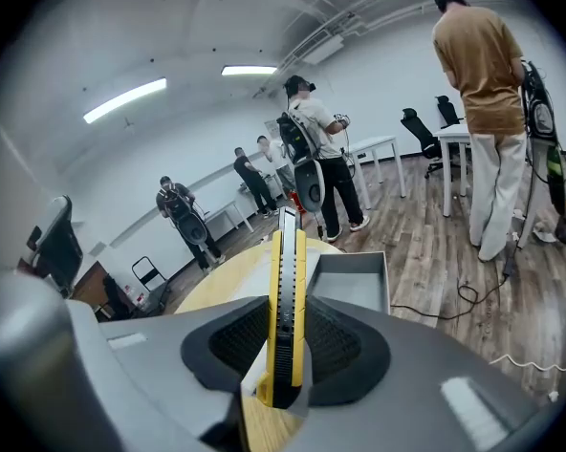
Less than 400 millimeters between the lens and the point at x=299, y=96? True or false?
false
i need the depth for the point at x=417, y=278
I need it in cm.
64.5 centimeters
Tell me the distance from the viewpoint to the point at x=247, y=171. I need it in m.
2.569 meters
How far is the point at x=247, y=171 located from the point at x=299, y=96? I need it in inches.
72.0 inches
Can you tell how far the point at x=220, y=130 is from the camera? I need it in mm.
2755 millimeters
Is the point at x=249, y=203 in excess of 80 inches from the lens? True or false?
true
